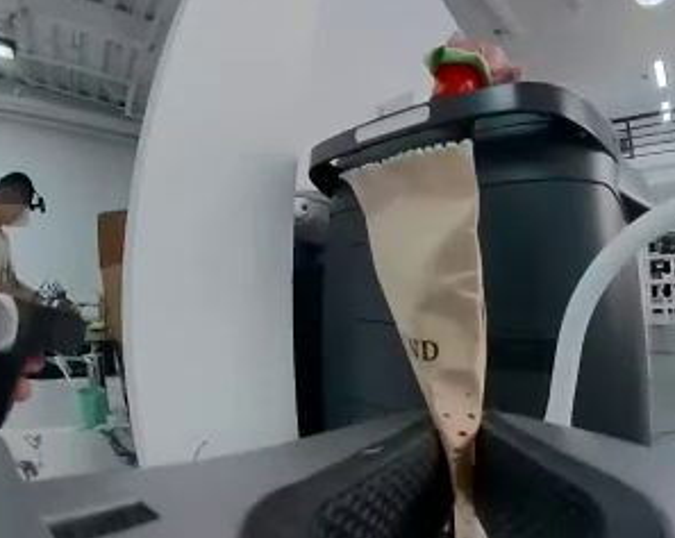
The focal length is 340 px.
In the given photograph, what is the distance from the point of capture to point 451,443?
88 millimetres

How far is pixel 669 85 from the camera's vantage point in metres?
3.30

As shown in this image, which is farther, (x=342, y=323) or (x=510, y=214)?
(x=342, y=323)

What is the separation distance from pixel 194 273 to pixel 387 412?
1.114 ft

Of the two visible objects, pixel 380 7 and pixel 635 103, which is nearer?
pixel 380 7

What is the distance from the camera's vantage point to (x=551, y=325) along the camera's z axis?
0.33 meters

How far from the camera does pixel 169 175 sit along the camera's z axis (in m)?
0.49

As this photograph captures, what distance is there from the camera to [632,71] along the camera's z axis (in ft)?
12.01

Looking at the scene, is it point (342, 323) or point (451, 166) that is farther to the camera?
point (342, 323)

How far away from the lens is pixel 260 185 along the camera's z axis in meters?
0.57

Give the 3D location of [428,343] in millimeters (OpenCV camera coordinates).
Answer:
(22, 20, 86)

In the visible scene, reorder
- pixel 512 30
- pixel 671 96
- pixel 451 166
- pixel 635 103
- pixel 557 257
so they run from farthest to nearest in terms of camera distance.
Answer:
pixel 512 30 → pixel 635 103 → pixel 671 96 → pixel 557 257 → pixel 451 166

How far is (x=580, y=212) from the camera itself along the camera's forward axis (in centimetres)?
32.7

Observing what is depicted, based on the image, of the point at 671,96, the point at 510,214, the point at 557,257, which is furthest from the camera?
the point at 671,96

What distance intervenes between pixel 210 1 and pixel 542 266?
0.65m

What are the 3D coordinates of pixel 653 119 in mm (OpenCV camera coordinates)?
(4948, -2515, 3643)

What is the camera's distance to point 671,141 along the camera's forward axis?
11.122ft

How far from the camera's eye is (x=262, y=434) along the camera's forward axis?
558 millimetres

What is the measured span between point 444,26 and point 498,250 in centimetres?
316.8

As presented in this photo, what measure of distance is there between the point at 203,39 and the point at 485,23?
21.382 feet

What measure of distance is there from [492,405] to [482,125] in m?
0.37

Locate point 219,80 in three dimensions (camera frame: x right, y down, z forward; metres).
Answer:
(-0.202, -0.285, 0.522)

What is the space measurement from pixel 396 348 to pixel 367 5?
249.0 centimetres
